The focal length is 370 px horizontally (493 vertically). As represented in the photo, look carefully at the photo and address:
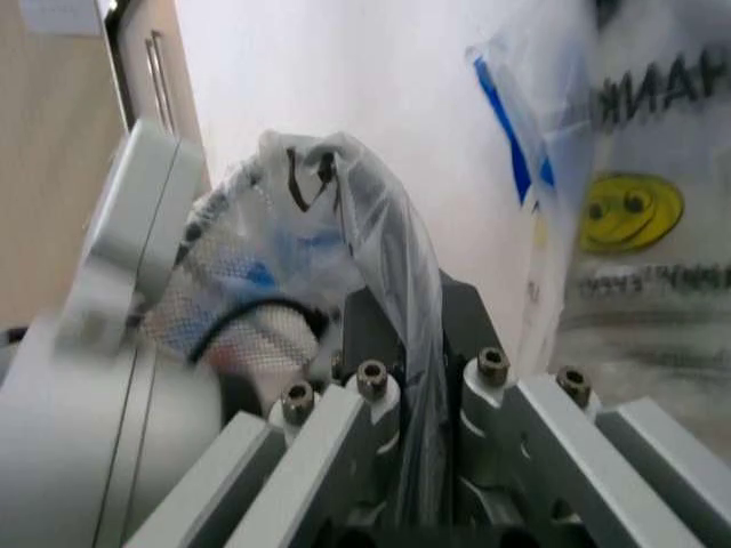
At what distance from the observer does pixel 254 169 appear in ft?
0.50

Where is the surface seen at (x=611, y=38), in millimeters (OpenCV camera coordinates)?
(246, -176, 361)

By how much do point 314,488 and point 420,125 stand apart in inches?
19.43

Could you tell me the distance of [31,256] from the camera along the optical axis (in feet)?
5.20

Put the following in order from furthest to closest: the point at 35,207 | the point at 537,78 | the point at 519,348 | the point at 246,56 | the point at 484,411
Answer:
the point at 35,207
the point at 246,56
the point at 519,348
the point at 537,78
the point at 484,411

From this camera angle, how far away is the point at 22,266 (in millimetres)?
1563

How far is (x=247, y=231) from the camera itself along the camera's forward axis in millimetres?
162

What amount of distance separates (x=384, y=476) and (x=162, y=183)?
4.14 inches

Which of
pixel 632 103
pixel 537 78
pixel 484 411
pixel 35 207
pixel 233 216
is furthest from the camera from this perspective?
pixel 35 207

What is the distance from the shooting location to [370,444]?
0.276 feet

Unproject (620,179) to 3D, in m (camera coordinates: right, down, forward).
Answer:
(0.264, -0.074, 0.375)

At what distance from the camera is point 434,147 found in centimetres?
50.4

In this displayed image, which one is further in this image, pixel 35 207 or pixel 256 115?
pixel 35 207

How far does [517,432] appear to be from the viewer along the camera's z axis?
81mm

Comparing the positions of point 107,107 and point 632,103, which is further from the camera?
point 107,107

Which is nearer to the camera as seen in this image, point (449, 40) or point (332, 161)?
point (332, 161)

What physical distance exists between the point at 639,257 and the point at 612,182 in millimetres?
63

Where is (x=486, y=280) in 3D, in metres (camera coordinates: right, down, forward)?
(0.163, 0.004, 0.488)

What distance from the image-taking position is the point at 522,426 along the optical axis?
79 millimetres

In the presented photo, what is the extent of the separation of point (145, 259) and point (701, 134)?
1.435ft

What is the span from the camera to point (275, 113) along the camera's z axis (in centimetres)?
69.1

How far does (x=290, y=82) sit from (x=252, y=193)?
55.2cm

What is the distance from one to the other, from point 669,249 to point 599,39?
0.561ft
